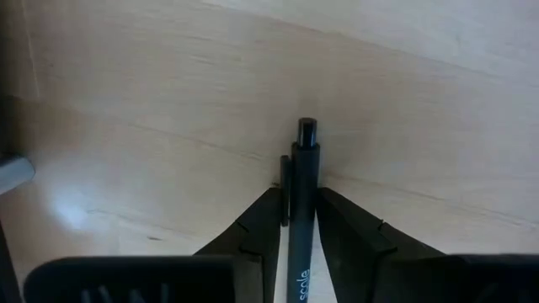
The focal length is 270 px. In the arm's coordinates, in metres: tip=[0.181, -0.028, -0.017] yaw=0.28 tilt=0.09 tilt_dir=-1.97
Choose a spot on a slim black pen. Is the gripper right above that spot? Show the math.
Slim black pen: pixel (303, 211)
Spot straight below the gripper: (297, 201)
Offset right in the image ≈ 0.002 m
Offset up in the image ≈ 0.000 m
Image right, in the arm's axes = (cos(yaw), sin(yaw)) = (cos(0.28), sin(0.28)) = (0.961, 0.276)
Image up, in the arm's axes = (-sin(yaw), cos(yaw)) = (-0.276, 0.961)
Move = offset right × image right + offset up × image up = 0.002 × (0.961, 0.276) + 0.000 × (-0.276, 0.961) = (0.002, 0.001) m
New position = tip + move = (0.181, -0.028) + (0.002, 0.001) = (0.183, -0.027) m
Distance to move = √(0.002² + 0.001²) = 0.002 m
Lined up (within 0.02 m)? 0.002 < 0.02, so yes
